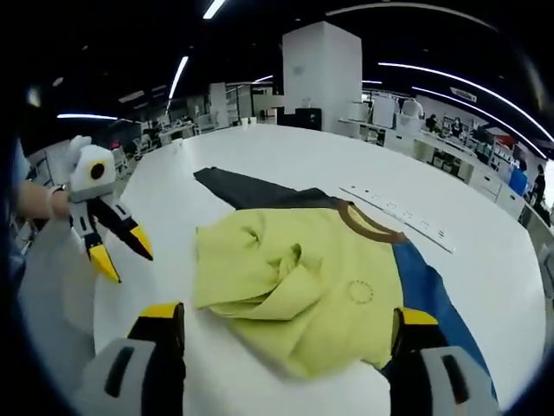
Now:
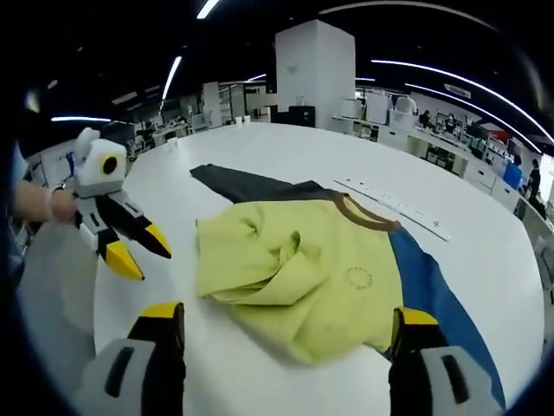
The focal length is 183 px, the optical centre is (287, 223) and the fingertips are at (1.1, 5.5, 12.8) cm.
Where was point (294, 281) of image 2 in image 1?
[294, 295]
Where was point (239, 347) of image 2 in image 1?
[237, 360]
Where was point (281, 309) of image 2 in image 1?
[280, 324]
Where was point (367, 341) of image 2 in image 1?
[365, 357]
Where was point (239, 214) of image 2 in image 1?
[240, 222]
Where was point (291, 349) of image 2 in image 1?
[287, 365]
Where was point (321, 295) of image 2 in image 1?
[320, 309]
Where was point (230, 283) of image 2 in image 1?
[229, 297]
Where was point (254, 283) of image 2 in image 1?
[254, 298]
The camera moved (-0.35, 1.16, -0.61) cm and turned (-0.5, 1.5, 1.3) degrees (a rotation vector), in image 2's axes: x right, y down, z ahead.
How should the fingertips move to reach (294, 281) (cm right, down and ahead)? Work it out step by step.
Same point in image 1: (294, 295)
Lens distortion: too large to triangulate
Depth ≈ 17.0 cm
Right of the camera ≈ 0.7 cm
Down from the camera ≈ 5.6 cm
From the fingertips = (right, down, depth) - fingertips = (0.7, 5.6, 17.0) - (1.1, 5.5, 12.8) = (-0.4, 0.1, 4.2) cm
If I closed now, would that point be between the fingertips? no
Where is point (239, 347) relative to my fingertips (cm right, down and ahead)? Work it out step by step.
Same point in image 1: (237, 360)
Lens distortion: too large to triangulate
Depth ≈ 14.5 cm
Right of the camera ≈ -4.7 cm
Down from the camera ≈ 12.2 cm
From the fingertips = (right, down, depth) - fingertips = (-4.7, 12.2, 14.5) - (1.1, 5.5, 12.8) = (-5.8, 6.7, 1.7) cm
If I closed now, would that point be between the fingertips? no
